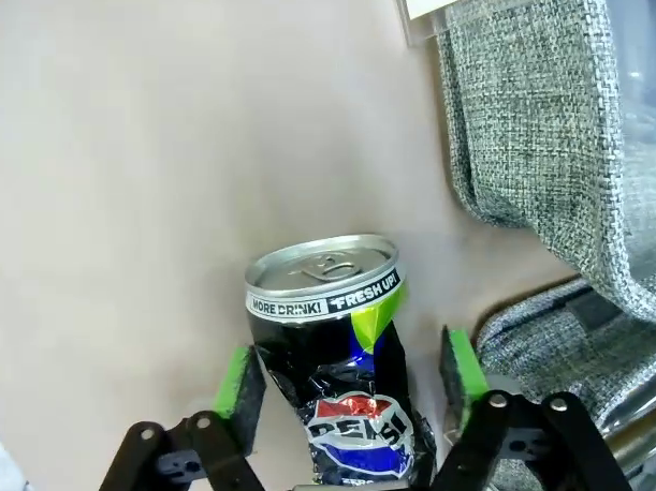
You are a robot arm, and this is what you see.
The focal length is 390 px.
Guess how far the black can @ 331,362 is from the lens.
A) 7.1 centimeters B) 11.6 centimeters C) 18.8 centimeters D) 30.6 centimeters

B)

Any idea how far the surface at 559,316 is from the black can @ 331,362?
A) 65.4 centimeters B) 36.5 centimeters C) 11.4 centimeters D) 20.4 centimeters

C)

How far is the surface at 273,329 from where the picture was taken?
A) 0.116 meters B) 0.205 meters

A)

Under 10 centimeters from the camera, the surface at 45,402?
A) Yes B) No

B)

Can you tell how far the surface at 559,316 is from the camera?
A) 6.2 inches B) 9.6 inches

A)

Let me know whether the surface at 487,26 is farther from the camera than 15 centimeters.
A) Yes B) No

B)

